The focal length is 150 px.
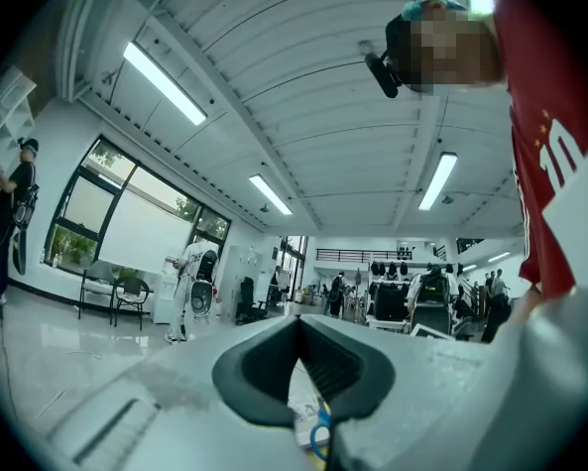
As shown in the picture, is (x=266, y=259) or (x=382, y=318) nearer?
(x=382, y=318)

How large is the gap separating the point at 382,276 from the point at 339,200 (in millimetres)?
1709

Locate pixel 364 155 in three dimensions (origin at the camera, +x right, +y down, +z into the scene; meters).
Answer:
(0.933, -1.072, 1.746)

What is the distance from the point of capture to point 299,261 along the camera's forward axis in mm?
4988

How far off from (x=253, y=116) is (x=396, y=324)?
3.272 m

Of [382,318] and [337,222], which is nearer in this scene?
[382,318]

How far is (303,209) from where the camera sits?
3.136 m

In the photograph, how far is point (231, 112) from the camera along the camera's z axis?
1.266 m

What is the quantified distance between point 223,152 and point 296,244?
3431 millimetres

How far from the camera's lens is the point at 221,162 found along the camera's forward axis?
230.0 cm

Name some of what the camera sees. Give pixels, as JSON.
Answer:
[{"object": "person", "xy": [7, 218]}]

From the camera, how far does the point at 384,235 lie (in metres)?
3.336

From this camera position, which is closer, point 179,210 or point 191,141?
point 191,141

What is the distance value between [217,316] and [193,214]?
2.311 metres

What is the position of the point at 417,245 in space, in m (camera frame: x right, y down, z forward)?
(5.243, 0.398, 5.259)

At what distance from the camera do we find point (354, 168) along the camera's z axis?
200.5 centimetres

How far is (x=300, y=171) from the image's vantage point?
2.283m

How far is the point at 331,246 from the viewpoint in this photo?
4963mm
